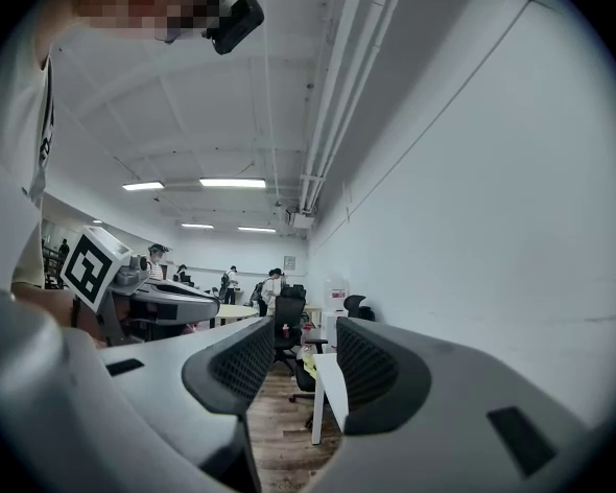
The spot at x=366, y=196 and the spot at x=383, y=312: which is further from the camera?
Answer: the spot at x=366, y=196
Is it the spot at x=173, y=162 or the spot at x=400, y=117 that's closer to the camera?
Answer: the spot at x=400, y=117
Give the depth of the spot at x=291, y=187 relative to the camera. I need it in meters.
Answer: 3.7 m
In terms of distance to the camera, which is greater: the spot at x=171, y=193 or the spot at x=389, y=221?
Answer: the spot at x=171, y=193
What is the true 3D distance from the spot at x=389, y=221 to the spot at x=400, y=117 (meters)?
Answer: 0.8 m
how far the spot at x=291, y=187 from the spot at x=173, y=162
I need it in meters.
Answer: 3.0 m
